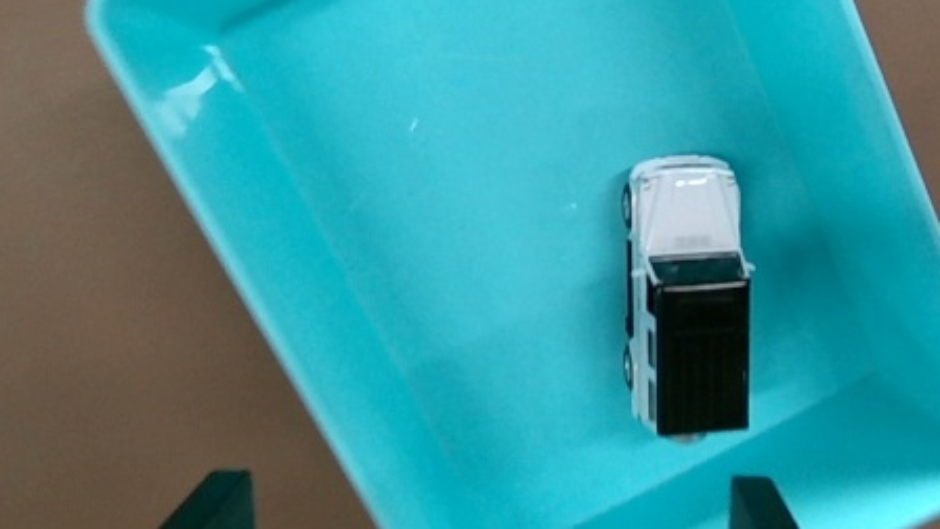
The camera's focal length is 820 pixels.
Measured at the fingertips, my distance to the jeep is 20.3 centimetres.
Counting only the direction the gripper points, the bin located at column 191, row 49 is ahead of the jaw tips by 19.1 centimetres.
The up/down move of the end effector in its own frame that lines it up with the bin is 10.1 centimetres up.
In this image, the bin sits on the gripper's left.
